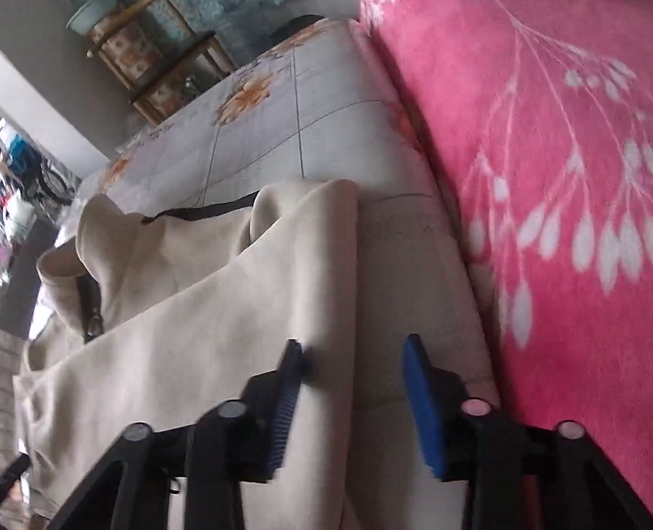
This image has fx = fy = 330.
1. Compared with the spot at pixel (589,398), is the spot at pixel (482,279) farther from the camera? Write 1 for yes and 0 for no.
1
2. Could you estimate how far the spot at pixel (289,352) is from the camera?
Approximately 4.5 inches
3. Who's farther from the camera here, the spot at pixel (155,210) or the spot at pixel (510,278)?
The spot at pixel (155,210)
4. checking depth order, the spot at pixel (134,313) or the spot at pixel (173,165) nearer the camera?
The spot at pixel (134,313)
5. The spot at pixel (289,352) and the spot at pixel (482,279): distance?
Approximately 3.7 inches
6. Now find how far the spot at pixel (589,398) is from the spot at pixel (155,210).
Approximately 14.0 inches
